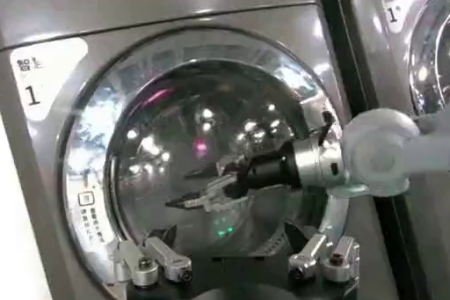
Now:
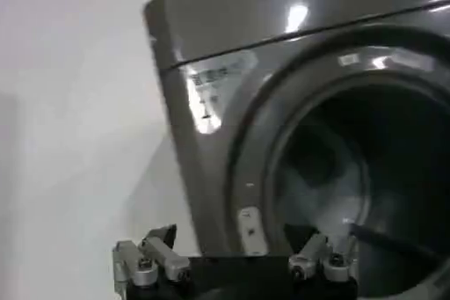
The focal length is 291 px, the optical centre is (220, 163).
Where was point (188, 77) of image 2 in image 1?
[14, 62]
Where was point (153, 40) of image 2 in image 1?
out of view
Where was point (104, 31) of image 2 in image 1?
out of view
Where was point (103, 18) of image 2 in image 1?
out of view
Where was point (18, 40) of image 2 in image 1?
out of view
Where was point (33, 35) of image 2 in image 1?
out of view
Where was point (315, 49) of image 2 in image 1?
[147, 41]
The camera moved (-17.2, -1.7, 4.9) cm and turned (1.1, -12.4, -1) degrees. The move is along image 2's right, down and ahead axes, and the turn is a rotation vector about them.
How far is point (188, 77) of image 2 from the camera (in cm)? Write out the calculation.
Same point in image 1: (14, 62)
Lens distortion: small
Without the rotation = (14, 62) rotated by (-1.1, 12.4, 1) degrees = (99, 77)
Disparity in x = 99 - 188 = -89 px
Pixels from centre = 99 - 220 = -121 px
Depth = (focal length × move right - pixels from centre × move ahead) / disparity = (291 × (-17.2) - (-121) × 4.9) / (-89) = (-5005.2 - (-592.9)) / (-89) = -4412.3 / (-89) = 49.6 cm
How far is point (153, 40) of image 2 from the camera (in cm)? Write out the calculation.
Same point in image 1: out of view, so can't triangulate
Estimated depth ≈ 51.8 cm
